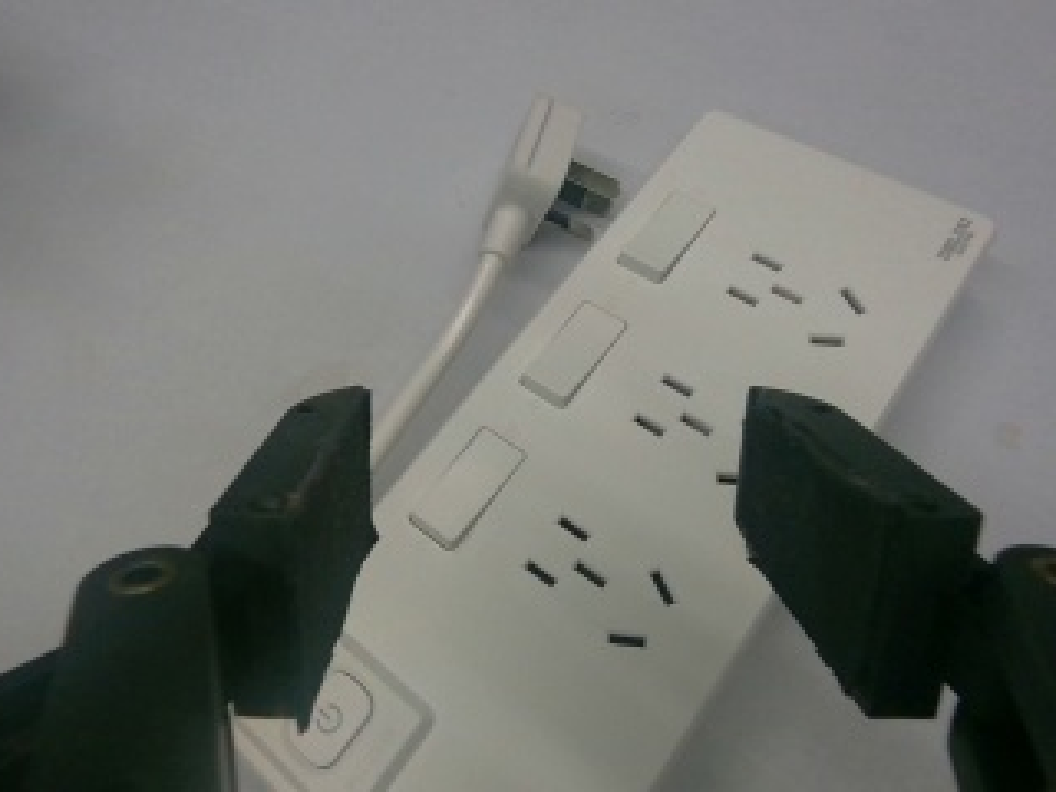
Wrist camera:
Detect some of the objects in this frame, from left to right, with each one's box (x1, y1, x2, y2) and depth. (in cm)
white power strip: [238, 116, 993, 792], 15.9 cm
white power plug: [373, 96, 620, 465], 20.3 cm

